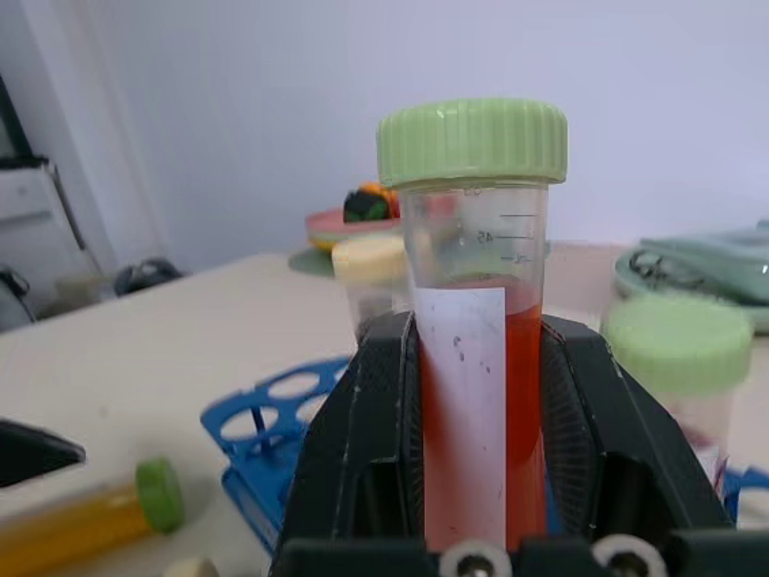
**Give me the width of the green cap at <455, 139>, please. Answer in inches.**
0.4 in

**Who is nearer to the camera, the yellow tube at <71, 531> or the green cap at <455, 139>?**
the green cap

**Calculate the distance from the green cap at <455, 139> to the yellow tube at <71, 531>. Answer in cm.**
25.5 cm

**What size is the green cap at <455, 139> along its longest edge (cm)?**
3.0 cm

